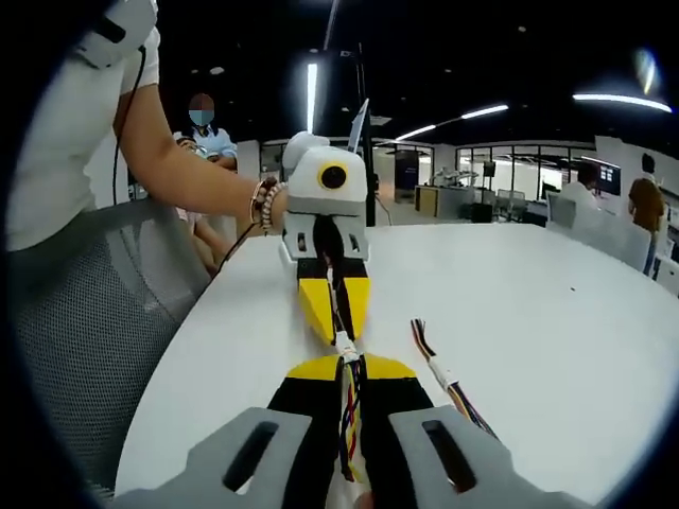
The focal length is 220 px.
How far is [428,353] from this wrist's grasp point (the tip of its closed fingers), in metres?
0.081

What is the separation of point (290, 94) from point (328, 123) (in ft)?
5.687

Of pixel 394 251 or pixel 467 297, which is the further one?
pixel 394 251

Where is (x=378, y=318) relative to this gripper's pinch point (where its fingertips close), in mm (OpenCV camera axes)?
(22, 10, 109)

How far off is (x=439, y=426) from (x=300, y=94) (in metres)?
4.757

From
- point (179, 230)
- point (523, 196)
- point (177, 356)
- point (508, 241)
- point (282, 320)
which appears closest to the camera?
point (177, 356)

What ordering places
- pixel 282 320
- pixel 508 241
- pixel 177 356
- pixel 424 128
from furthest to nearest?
1. pixel 424 128
2. pixel 508 241
3. pixel 282 320
4. pixel 177 356

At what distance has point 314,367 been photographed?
9.5 centimetres

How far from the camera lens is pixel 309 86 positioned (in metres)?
3.036

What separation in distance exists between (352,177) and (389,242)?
33.4cm

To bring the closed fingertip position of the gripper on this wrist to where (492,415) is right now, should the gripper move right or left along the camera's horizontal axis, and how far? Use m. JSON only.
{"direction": "right", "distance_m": 0.093}

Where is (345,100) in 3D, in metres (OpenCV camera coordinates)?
(-0.045, -3.287, 3.804)

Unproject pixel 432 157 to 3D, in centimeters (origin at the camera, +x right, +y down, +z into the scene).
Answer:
(233.4, -279.9, 542.8)

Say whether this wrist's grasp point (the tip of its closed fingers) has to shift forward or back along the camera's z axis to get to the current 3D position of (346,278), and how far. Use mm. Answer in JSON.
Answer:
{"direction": "forward", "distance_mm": 40}

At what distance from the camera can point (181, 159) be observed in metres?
0.235

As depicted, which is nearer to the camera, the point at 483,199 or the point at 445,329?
the point at 445,329

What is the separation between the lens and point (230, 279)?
1.105 feet

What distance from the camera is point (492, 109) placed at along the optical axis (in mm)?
3004

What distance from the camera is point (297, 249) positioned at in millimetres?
181

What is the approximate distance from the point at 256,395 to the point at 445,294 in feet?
0.824

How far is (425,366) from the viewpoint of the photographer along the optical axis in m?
0.166

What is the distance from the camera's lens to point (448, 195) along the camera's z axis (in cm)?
440.4

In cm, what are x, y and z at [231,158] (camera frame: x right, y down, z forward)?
(-76.8, -66.8, 124.2)

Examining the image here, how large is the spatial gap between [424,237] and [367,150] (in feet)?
1.332

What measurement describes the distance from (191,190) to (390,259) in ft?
1.147

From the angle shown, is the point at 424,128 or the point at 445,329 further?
the point at 424,128

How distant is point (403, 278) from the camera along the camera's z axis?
1.085 feet
